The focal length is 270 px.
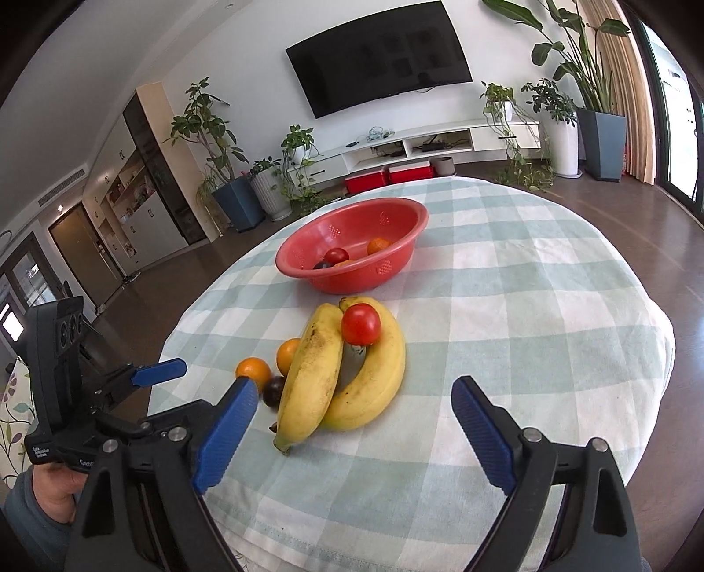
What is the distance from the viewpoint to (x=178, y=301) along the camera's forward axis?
1978mm

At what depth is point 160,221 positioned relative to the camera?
2.900 meters

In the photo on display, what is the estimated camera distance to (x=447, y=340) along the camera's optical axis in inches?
8.50

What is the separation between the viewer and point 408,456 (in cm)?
15.5

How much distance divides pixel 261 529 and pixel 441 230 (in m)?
0.391

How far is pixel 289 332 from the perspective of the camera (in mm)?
289

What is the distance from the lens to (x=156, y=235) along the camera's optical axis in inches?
122.13

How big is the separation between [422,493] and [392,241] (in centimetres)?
30.9

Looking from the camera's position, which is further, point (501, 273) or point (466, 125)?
point (466, 125)

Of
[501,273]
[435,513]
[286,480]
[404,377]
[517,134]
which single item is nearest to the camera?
[435,513]

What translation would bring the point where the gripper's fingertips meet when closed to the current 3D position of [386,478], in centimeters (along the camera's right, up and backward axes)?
(2.1, -7.4, -1.8)

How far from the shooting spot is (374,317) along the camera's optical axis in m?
0.198

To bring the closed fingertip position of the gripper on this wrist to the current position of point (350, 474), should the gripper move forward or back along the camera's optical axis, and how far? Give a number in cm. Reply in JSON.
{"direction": "forward", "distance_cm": 2.7}

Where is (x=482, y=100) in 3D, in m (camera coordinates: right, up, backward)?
(1.004, 1.598, -1.457)

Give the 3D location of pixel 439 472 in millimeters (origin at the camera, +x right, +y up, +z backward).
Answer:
(54, -104, -139)

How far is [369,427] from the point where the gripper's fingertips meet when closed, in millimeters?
73

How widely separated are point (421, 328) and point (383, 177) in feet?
6.916

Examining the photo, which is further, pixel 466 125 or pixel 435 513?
pixel 466 125

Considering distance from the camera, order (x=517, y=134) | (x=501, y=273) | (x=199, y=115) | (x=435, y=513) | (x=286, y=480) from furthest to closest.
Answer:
(x=199, y=115) → (x=517, y=134) → (x=501, y=273) → (x=286, y=480) → (x=435, y=513)

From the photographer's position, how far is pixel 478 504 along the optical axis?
0.112 m

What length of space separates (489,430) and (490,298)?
0.612ft

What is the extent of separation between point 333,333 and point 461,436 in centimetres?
11.9

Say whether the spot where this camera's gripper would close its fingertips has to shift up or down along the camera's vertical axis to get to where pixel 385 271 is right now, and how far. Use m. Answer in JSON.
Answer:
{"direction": "up", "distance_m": 0.073}

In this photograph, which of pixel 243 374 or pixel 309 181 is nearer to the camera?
pixel 243 374

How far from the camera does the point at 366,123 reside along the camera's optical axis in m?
1.888

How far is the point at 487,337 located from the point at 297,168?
7.359 feet

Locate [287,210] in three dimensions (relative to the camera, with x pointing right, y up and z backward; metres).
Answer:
(-0.607, 0.902, -2.367)
